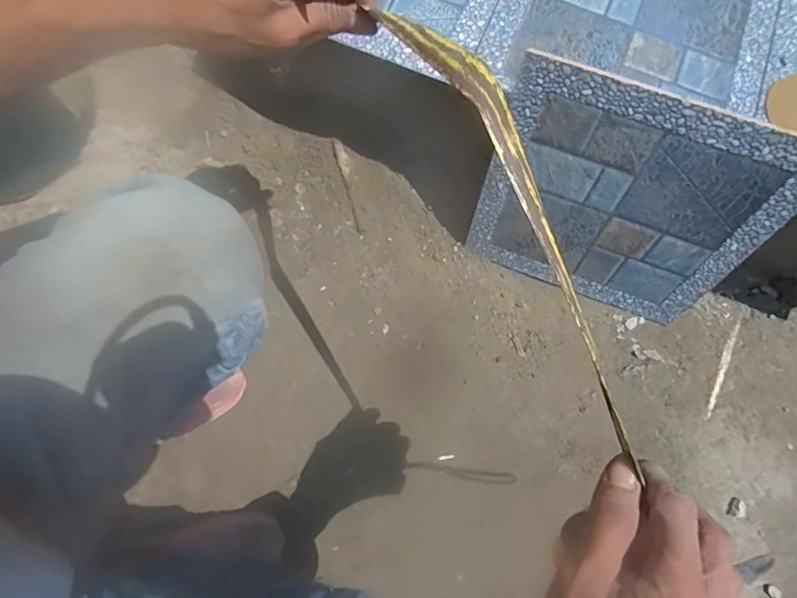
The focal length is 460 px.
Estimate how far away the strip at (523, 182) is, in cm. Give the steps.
Edge pixels: (375, 9), (644, 484)
Real size: about 27.3 cm
Size in pixels = sqrt((644 - 375)^2 + (484 - 9)^2) = 546 px
Distance = focal length * real size / size in pixels = 460 * 27.3 / 546 = 23.0 cm
